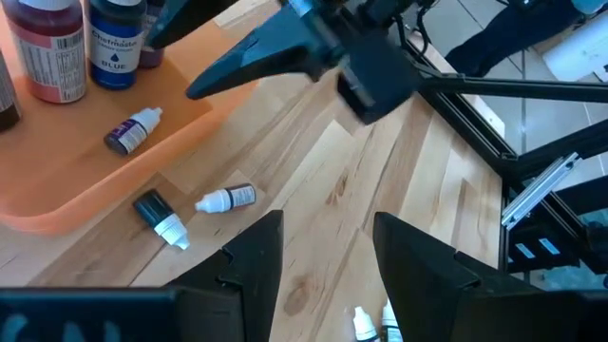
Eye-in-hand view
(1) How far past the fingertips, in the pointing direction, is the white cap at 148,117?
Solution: 141 mm
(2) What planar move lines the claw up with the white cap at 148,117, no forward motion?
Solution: left 133 mm, up 16 mm
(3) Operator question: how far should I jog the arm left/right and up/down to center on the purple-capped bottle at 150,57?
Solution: left 142 mm, up 60 mm
